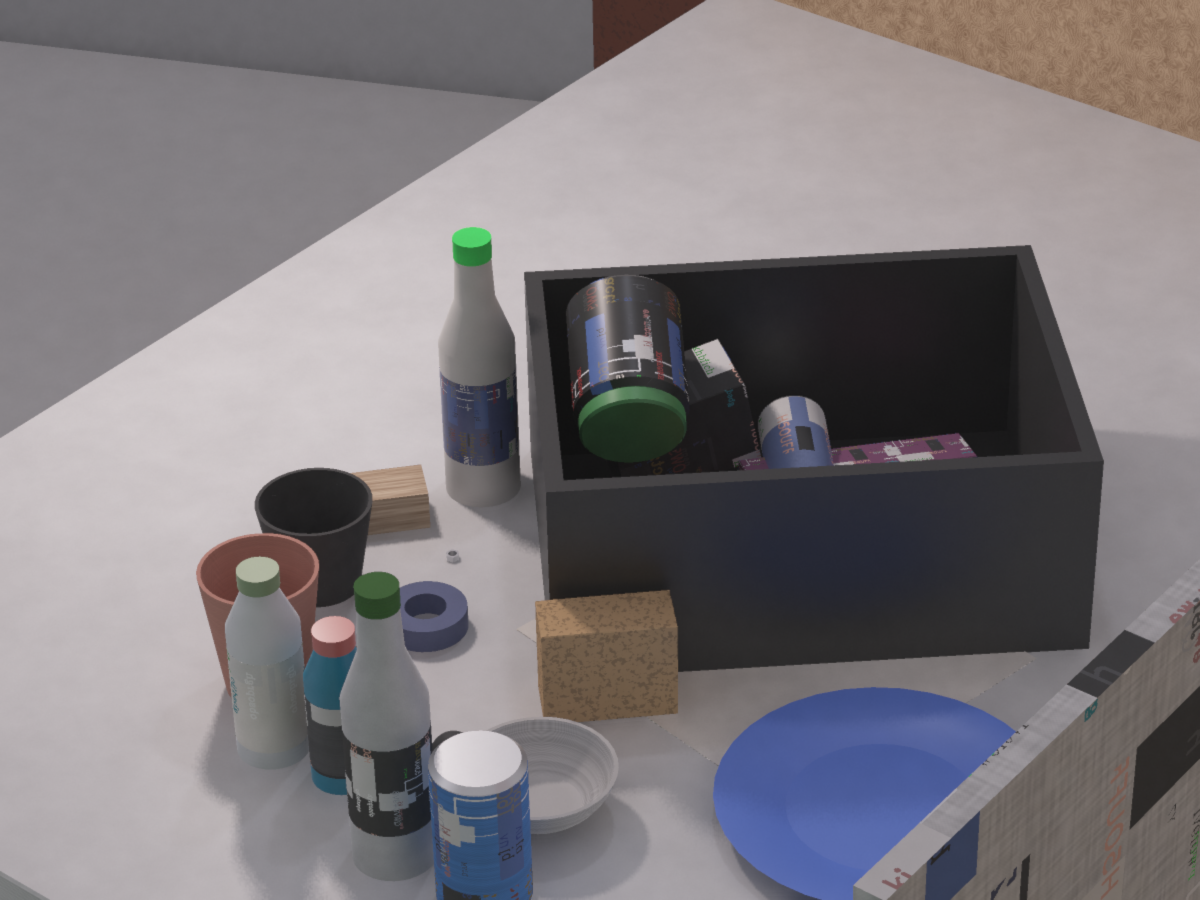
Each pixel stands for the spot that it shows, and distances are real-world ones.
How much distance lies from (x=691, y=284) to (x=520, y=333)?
28.0 cm

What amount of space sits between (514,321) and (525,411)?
0.139 m

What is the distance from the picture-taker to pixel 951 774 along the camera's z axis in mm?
2409

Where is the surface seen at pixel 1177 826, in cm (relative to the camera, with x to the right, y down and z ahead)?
(34.8, 22.7, 205.3)

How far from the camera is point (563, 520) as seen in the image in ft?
7.981

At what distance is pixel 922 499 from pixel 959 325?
11.75 inches

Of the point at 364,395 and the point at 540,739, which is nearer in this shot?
the point at 540,739

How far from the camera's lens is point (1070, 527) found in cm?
246.8

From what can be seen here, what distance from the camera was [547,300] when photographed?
8.743 feet

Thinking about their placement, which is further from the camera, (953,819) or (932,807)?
(932,807)

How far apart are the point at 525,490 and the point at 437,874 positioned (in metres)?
0.496

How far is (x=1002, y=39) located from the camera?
324.6 cm

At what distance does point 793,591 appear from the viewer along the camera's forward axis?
8.146ft

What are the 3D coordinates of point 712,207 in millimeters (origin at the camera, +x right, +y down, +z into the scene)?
(102, -219, 3074)

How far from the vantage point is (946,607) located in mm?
2501

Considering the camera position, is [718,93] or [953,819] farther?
[718,93]

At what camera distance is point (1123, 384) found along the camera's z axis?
9.265 feet
